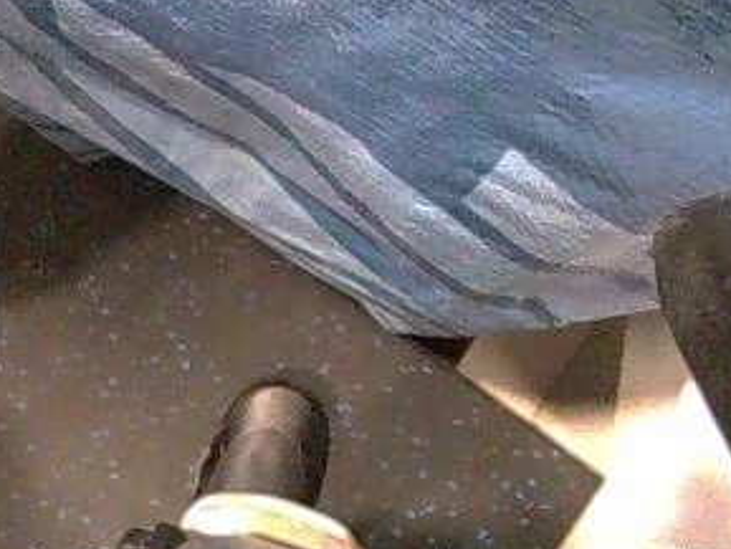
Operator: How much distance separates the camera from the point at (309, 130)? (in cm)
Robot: approx. 27.6 cm
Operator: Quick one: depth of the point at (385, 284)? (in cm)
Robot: approx. 39.2 cm
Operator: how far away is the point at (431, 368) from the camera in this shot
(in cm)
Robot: approx. 66.1 cm
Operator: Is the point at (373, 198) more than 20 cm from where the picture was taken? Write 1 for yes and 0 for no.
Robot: 1
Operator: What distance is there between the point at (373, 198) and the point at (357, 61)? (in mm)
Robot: approx. 81 mm
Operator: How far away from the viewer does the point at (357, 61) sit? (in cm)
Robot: approx. 22.1 cm
